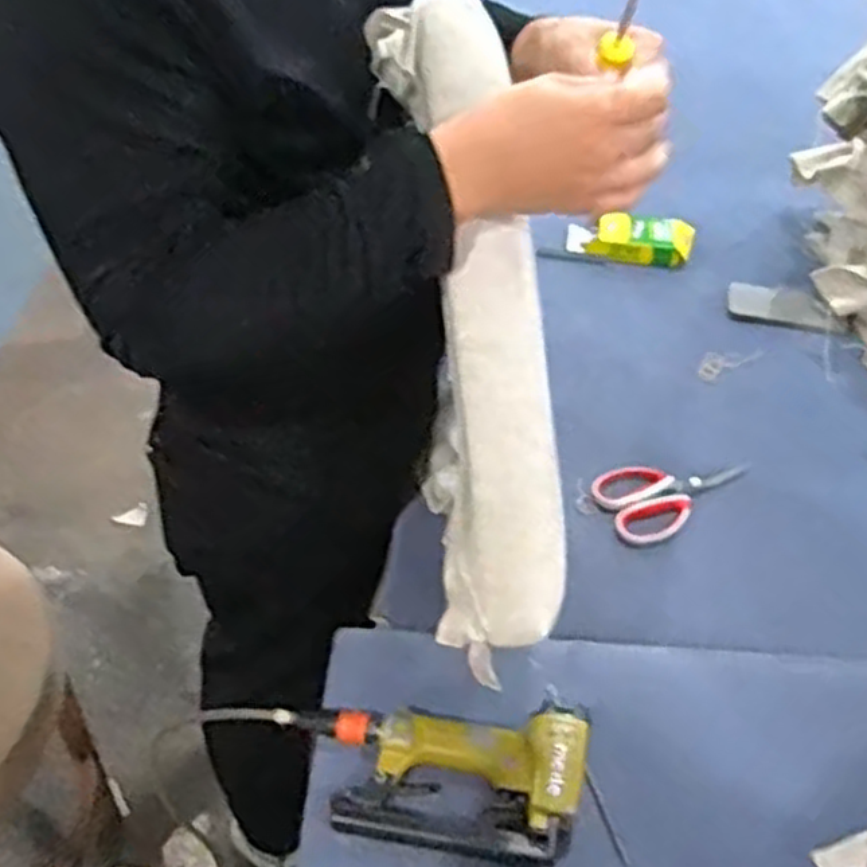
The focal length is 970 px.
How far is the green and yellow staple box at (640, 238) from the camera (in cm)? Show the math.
Opposite edges: (592, 236), (694, 245)
Physical size ≈ 15.1 cm
Apparent size = √((694 - 592)² + (245 - 236)²) = 102 px
Depth = focal length · physical size / apparent size = 970 · 15.1 / 102 = 143.6 cm
